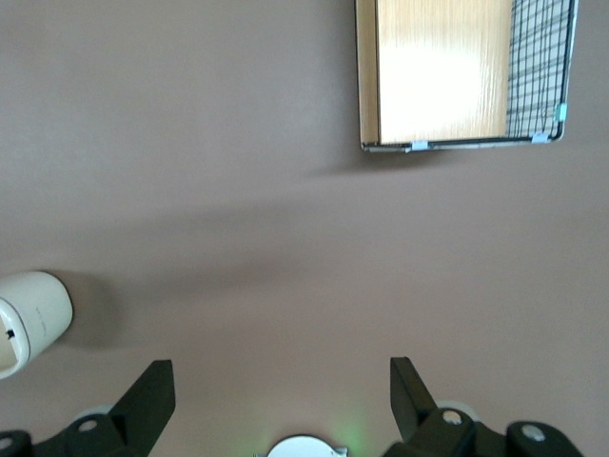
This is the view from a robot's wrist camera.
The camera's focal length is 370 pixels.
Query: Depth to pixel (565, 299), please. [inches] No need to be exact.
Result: 26
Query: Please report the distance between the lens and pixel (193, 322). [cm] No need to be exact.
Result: 66
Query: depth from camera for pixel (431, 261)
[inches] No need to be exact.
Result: 25
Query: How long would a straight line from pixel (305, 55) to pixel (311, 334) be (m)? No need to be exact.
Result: 0.47
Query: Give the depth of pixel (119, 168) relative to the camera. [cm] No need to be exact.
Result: 60
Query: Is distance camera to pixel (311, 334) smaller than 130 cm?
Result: yes
